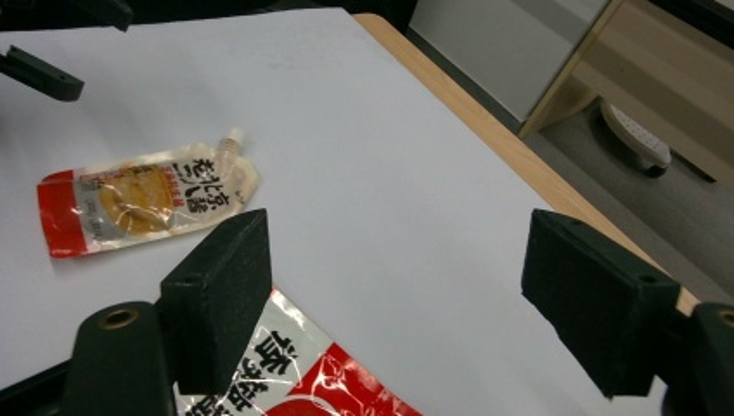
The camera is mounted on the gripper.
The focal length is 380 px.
1. Measure how far pixel 585,205 and the red seasoning packet at 295,382 are from each other.
The Euclidean distance from pixel 585,205 to the red seasoning packet at 295,382 measures 414 mm.
2. Is pixel 177,108 set back farther from the camera than the red seasoning packet at 295,382?
yes
3. What is the distance between the camera and pixel 585,205?
The image puts pixel 585,205 at a depth of 477 mm.
4. Pixel 632,108 is less than 500 mm from camera, true?
no
5. is the camera less than 200 mm away from pixel 182,323
yes
6. please estimate depth for pixel 70,347
Looking through the camera, pixel 70,347 is about 240 mm away.
7. how far between pixel 705,236 and pixel 177,108
Measured point to point, pixel 705,236 and pixel 177,108 are 1840 mm apart.
